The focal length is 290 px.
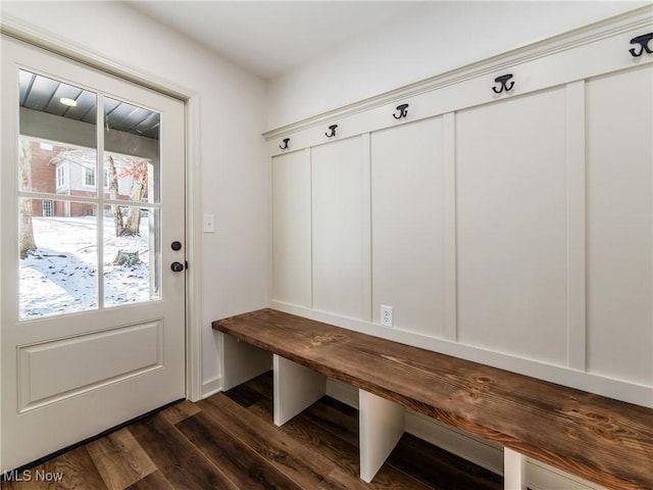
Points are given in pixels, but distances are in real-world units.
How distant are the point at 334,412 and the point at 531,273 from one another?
1.39 m

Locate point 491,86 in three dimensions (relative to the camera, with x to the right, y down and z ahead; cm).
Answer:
(77, -74, 134)

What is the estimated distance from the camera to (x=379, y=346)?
1.61 m

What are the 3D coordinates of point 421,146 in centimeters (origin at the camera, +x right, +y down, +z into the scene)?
(52, -54, 156)

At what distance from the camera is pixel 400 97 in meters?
1.61

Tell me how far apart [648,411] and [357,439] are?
1221mm

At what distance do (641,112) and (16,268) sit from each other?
2674mm

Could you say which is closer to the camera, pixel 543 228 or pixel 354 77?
pixel 543 228

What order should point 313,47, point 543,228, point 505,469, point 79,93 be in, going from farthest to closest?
point 313,47, point 79,93, point 543,228, point 505,469

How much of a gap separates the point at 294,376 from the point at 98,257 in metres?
1.30

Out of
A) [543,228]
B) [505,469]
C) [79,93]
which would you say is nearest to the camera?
[505,469]

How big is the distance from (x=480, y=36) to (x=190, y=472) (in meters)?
2.49

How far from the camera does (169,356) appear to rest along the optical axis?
1.85 m

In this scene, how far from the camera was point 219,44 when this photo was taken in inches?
74.9

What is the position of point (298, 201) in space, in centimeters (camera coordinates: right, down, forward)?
(-21, -33, 217)

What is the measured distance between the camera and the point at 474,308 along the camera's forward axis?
1.42 m

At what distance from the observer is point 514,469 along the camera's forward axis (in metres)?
1.00

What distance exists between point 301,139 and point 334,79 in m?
0.45

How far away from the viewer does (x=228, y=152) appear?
2.09m

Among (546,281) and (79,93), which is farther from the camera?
(79,93)

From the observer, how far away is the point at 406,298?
164 cm

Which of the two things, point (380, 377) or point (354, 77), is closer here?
point (380, 377)

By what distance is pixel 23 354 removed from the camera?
4.43 ft
